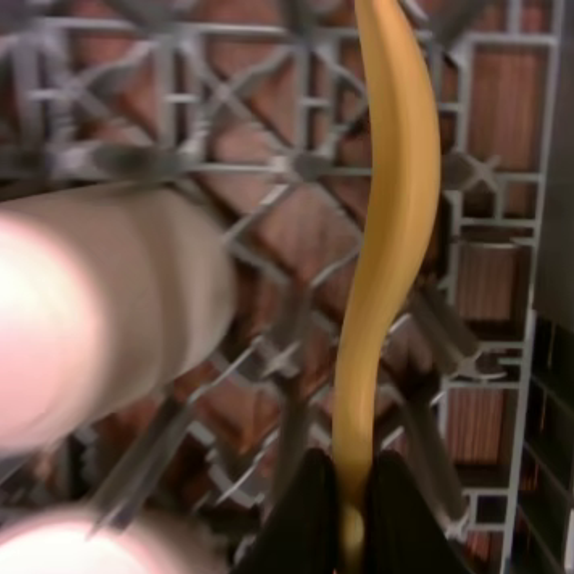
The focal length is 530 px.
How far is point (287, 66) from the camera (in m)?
0.204
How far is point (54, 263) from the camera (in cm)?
11.8
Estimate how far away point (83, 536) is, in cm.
17.4
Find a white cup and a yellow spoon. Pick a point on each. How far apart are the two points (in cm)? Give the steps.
White cup: at (52, 299), depth ≈ 11.9 cm
Yellow spoon: at (403, 107), depth ≈ 8.9 cm
Gap in the image plane ≈ 8.4 cm
Depth gap = 11.9 − 8.9 = 3.0 cm
Straight-line distance = √(gap in the image plane² + depth gap²) = √(8.4² + 3.0²) = 8.9 cm
